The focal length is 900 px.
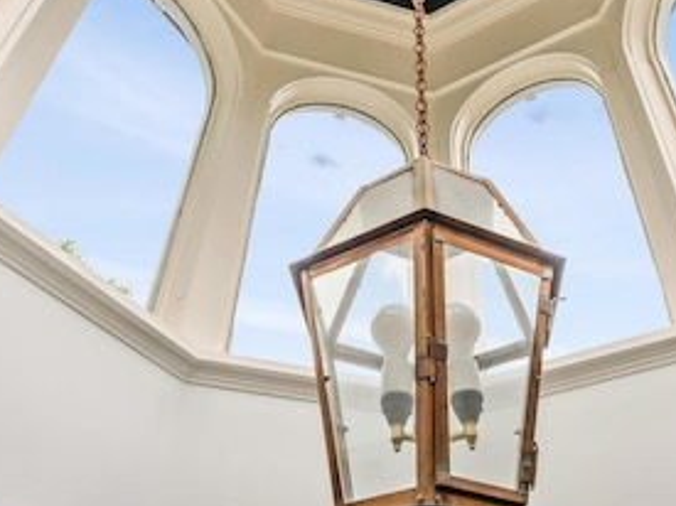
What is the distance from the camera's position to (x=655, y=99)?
317 centimetres

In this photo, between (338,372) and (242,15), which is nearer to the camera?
(338,372)

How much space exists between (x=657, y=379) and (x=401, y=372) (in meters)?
1.58

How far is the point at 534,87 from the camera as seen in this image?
3596mm

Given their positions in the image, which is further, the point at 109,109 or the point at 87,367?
the point at 109,109

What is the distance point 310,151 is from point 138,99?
0.72 meters

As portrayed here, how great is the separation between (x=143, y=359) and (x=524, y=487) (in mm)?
1612

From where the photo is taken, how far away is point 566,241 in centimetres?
323

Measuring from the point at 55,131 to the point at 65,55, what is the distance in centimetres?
26

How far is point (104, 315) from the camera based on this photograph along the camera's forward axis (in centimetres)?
250

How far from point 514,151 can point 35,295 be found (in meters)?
1.97

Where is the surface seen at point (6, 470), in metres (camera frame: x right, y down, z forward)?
(-0.83, 0.55, 2.32)

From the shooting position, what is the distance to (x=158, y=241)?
3161mm

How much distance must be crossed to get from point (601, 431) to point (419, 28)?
58.4 inches

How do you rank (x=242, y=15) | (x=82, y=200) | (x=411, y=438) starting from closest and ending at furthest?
(x=411, y=438) → (x=82, y=200) → (x=242, y=15)

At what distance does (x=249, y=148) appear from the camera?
3.36m

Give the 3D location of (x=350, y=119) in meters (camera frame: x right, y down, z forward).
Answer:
(0.05, -0.55, 3.73)

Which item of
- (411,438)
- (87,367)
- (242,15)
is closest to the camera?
(411,438)

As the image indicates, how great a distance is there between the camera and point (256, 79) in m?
3.49

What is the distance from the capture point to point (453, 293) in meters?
1.35

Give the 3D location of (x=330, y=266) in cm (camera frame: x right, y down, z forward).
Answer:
(-1, 2, 146)

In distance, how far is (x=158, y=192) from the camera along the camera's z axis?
3.20 metres

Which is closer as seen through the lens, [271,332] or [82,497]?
[82,497]
